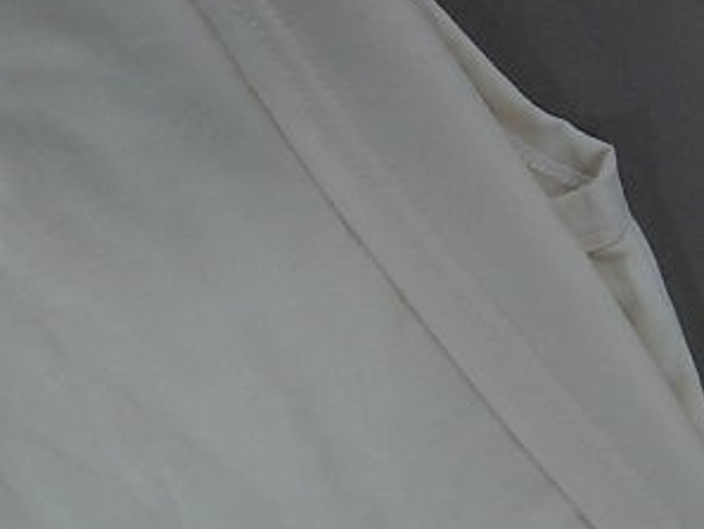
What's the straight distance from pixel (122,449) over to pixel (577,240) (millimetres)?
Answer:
152 millimetres
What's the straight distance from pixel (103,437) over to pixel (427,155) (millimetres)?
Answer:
133 millimetres
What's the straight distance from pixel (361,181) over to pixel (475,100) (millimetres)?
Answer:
40 millimetres
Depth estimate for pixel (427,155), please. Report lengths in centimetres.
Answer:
31 centimetres
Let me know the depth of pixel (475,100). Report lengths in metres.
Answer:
0.30 metres
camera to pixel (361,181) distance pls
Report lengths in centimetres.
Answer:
31 centimetres
